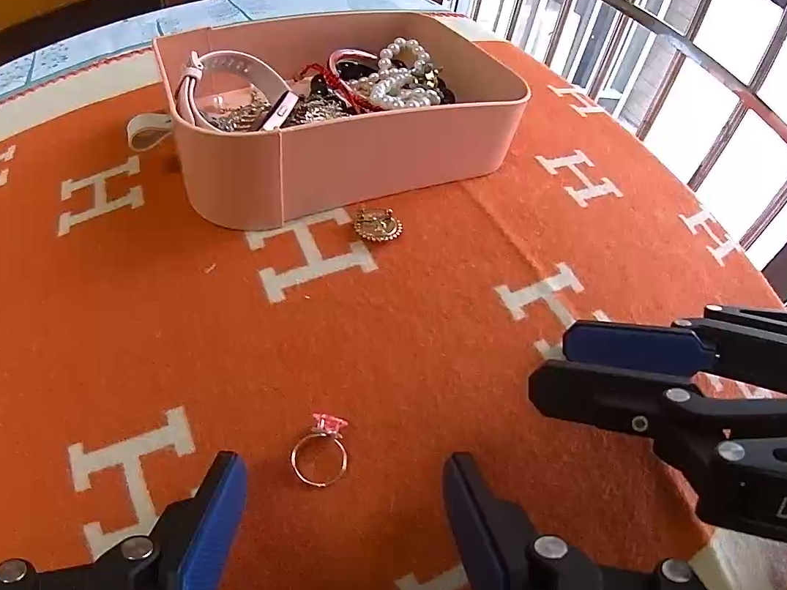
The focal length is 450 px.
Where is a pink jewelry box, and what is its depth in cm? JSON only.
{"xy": [359, 155], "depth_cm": 17.0}
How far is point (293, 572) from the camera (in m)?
0.12
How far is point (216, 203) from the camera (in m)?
0.17
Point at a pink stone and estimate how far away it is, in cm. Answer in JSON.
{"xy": [321, 457], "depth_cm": 13.6}
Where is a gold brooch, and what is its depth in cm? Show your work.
Position in the image: (377, 224)
Endpoints: (353, 226), (402, 226)
Size in pixels = 402 - 353 = 49 px
True size ≈ 2.1 cm
Distance = focal length * true size / size in pixels = 450 * 2.1 / 49 = 19.3 cm
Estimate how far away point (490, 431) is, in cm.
14.4
